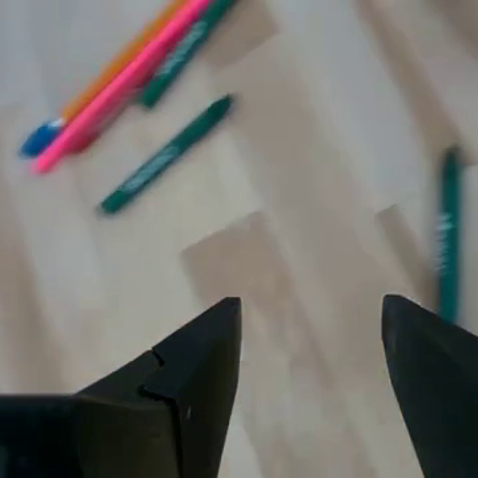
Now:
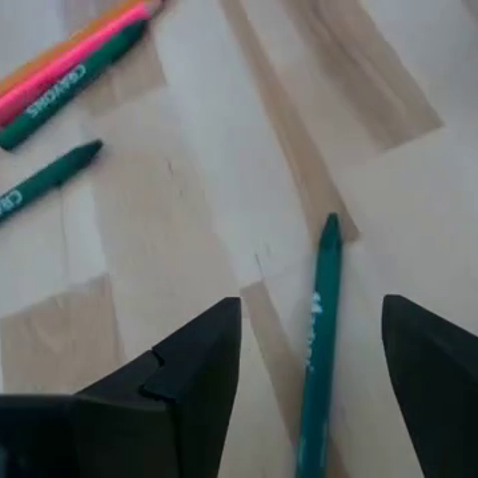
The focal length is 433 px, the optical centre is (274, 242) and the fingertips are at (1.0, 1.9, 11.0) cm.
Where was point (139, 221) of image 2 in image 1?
[279, 163]
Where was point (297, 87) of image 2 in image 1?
[406, 24]
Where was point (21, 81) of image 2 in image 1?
[147, 43]
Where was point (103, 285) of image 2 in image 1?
[258, 220]
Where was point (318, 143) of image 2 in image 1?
[432, 80]
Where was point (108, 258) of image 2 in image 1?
[258, 197]
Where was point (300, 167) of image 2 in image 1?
[417, 104]
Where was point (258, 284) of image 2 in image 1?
[391, 208]
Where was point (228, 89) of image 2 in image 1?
[339, 32]
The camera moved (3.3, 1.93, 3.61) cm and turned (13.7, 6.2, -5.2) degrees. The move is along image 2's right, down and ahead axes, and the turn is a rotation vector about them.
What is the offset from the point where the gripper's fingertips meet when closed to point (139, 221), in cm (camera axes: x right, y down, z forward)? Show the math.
Same point in image 1: (279, 163)
Lens distortion: small
Corrected for the turn = (279, 163) rotated by (-13.7, -6.2, 5.2) degrees = (235, 266)
Disparity in x = 235 − 139 = 96 px
Pixels from centre = 235 − 274 = -39 px
Depth = (focal length × move right − pixels from centre × move ahead) / disparity = (433 × 3.3 − (-39) × 3.61) / 96 = (1428.9 − (-140.79)) / 96 = 1569.69 / 96 = 16.4 cm
Right of the camera = (x − centre x) × depth / focal length = (139 − 274) × 16.4 / 433 = -5.1 cm
Down from the camera = (y − centre y) × depth / focal length = (221 − 242) × 16.4 / 433 = -0.8 cm
Offset = (right, down, depth) − fingertips = (-5.1, -0.8, 16.4) − (1.0, 1.9, 11.0) = (-6.1, -2.7, 5.4) cm
Between the fingers? no
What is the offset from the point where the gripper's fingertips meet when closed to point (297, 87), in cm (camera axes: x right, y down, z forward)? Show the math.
Same point in image 1: (406, 24)
Lens distortion: small
Corrected for the turn = (406, 24) rotated by (-13.7, -6.2, 5.2) degrees = (360, 155)
Disparity in y = 155 − 87 = 68 px
Pixels from centre = 155 − 242 = -87 px
Depth = (focal length × move down − pixels from centre × move ahead) / disparity = (433 × 1.93 − (-87) × 3.61) / 68 = (835.69 − (-314.07)) / 68 = 1149.76 / 68 = 16.9 cm
Right of the camera = (x − centre x) × depth / focal length = (297 − 274) × 16.9 / 433 = 0.9 cm
Down from the camera = (y − centre y) × depth / focal length = (87 − 242) × 16.9 / 433 = -6.0 cm
Offset = (right, down, depth) − fingertips = (0.9, -6.0, 16.9) − (1.0, 1.9, 11.0) = (-0.1, -7.9, 5.9) cm
Between the fingers? no
